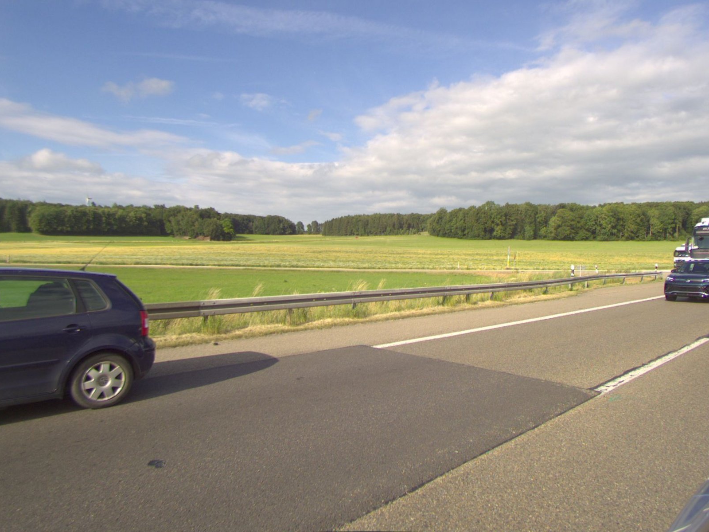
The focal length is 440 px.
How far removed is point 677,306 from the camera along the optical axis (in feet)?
48.6

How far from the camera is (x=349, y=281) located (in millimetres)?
47832

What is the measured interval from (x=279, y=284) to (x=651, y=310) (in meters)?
33.9

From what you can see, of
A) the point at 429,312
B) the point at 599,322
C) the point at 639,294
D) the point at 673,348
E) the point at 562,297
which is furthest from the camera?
the point at 639,294

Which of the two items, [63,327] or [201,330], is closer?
[63,327]

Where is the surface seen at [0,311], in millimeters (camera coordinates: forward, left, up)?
(4737, 3703, -457)

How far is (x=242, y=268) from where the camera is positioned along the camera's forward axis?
67.2m

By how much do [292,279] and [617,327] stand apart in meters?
41.9

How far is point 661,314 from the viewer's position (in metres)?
12.5

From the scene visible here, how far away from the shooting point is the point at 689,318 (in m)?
11.6

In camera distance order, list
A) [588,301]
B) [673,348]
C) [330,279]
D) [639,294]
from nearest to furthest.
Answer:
[673,348] < [588,301] < [639,294] < [330,279]

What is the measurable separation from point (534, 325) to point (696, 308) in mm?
7466

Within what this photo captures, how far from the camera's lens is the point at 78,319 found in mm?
4547

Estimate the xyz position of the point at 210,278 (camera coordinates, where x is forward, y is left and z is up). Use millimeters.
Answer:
(52681, 16977, -1426)

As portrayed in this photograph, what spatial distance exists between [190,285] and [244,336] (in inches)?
1401

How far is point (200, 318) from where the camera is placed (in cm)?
913

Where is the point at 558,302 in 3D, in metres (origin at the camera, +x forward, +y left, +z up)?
(16.17, -7.61, -1.31)

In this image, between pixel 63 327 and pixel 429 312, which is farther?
pixel 429 312

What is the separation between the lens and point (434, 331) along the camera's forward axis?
9.65m

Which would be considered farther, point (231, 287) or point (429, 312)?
point (231, 287)

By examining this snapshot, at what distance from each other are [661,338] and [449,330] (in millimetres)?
4163

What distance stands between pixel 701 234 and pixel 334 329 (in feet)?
74.0

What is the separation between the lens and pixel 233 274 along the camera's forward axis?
60411mm
